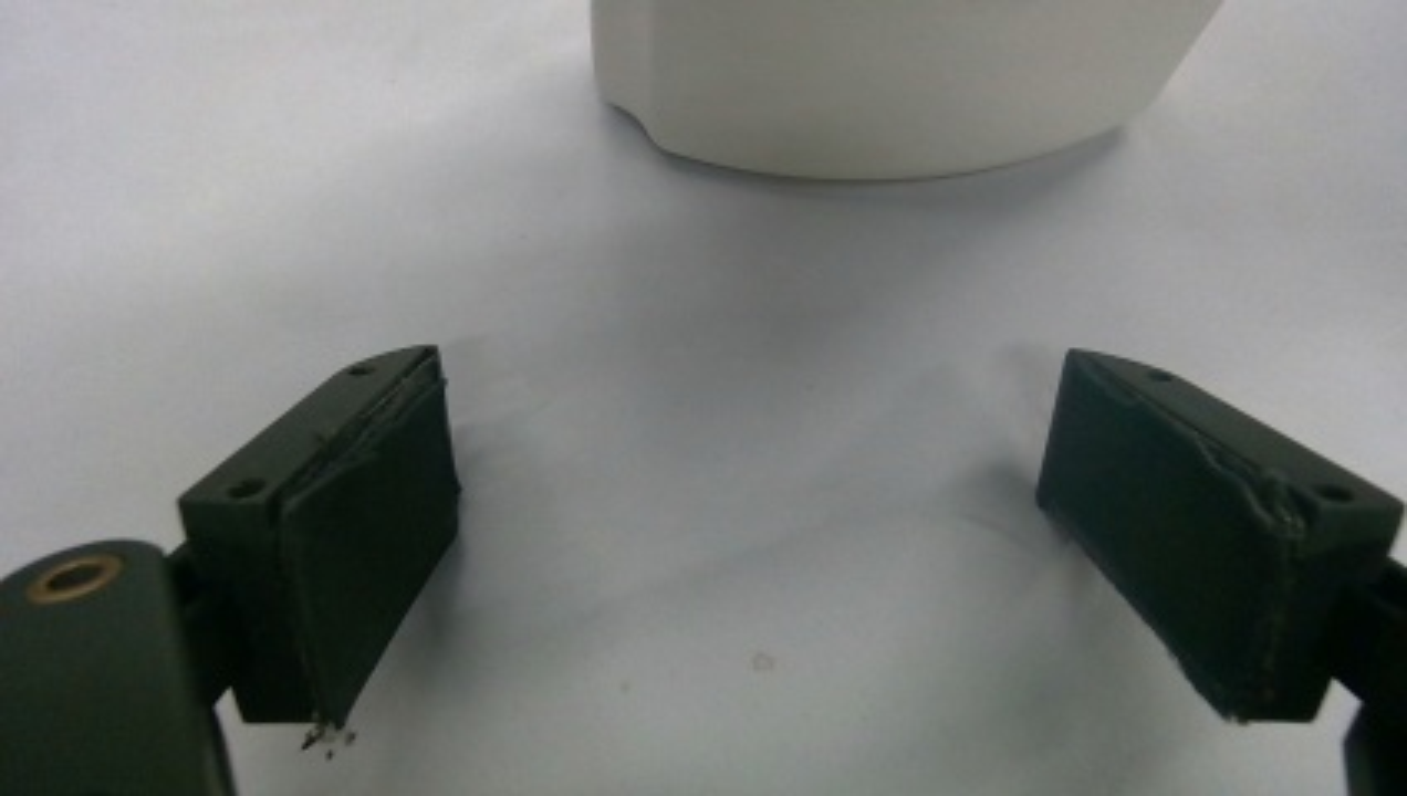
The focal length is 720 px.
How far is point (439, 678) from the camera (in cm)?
9.3
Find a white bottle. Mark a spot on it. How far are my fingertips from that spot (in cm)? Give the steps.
Where the fingertips would meet: pixel (768, 411), depth ≈ 11.2 cm
White bottle: pixel (841, 91), depth ≈ 10.8 cm
Forward = object depth - fingertip depth = 10.8 - 11.2 = -0.4 cm
Right of the fingertips ≈ 1.1 cm
Down from the fingertips ≈ -4.8 cm
Total distance = sqrt(forward^2 + right^2 + down^2) = sqrt((-0.4)^2 + 1.1^2 + (-4.8)^2) = 4.9 cm
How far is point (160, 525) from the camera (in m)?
0.100
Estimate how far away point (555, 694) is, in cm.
9.2
